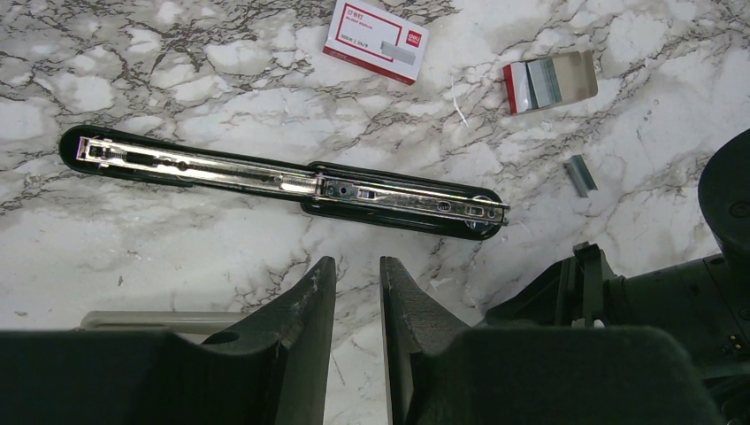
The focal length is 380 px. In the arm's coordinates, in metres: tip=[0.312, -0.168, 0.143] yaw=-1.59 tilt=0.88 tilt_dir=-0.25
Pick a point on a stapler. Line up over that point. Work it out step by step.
Stapler: pixel (292, 181)
Going straight down, the gripper lands at: (318, 240)
Offset right in the picture ≈ -0.020 m
Offset up in the picture ≈ 0.039 m
Picture right, in the arm's axes = (cos(yaw), sin(yaw)) = (cos(-1.59), sin(-1.59)) = (-0.019, -1.000)
Picture up, in the arm's axes = (-sin(yaw), cos(yaw)) = (1.000, -0.019)
Move = offset right × picture right + offset up × picture up = -0.020 × (-0.019, -1.000) + 0.039 × (1.000, -0.019) = (0.039, 0.019) m
Target = tip + move = (0.312, -0.168) + (0.039, 0.019) = (0.351, -0.149) m
Distance to move = √(0.039² + 0.019²) = 0.043 m
Lined up to begin with (within 0.02 m)? 0.043 ≥ 0.02, so no
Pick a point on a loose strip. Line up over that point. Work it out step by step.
Loose strip: pixel (580, 173)
Going straight down, the gripper lands at: (318, 240)
Offset right in the picture ≈ 0.222 m
Offset up in the picture ≈ 0.053 m
Picture right, in the arm's axes = (cos(yaw), sin(yaw)) = (cos(-1.59), sin(-1.59)) = (-0.019, -1.000)
Picture up, in the arm's axes = (-sin(yaw), cos(yaw)) = (1.000, -0.019)
Move = offset right × picture right + offset up × picture up = 0.222 × (-0.019, -1.000) + 0.053 × (1.000, -0.019) = (0.049, -0.223) m
Target = tip + move = (0.312, -0.168) + (0.049, -0.223) = (0.361, -0.391) m
Distance to move = √(0.049² + (-0.223)²) = 0.228 m
Lined up to begin with (within 0.02 m)? 0.228 ≥ 0.02, so no
